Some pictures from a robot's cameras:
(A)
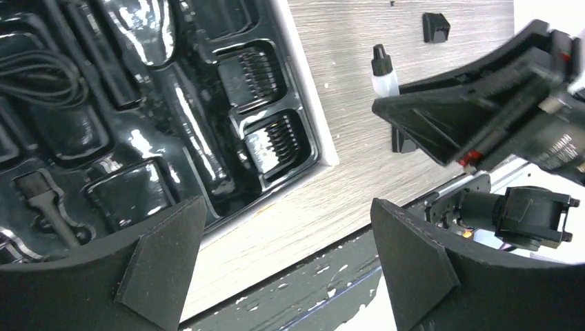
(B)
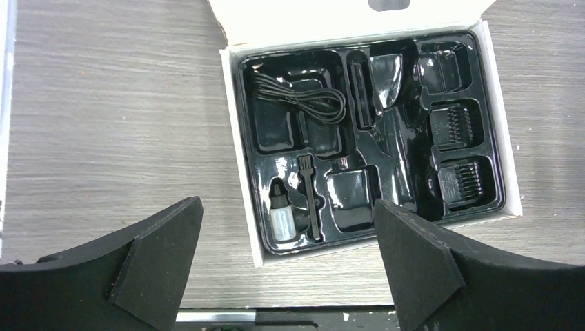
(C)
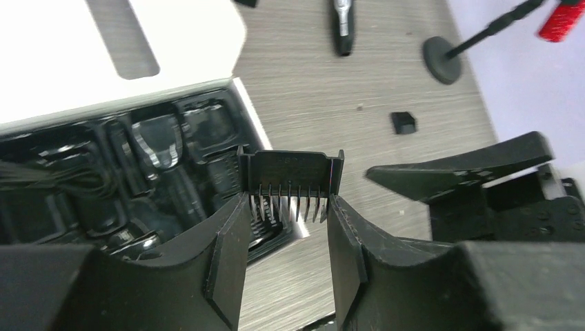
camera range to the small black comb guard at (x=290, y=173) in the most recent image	14 cm
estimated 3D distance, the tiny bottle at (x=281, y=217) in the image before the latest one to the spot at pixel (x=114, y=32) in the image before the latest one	27 cm
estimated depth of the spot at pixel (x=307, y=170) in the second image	29 cm
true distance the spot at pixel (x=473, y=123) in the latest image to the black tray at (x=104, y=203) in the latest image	70 cm
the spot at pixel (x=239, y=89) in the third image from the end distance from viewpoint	24 cm
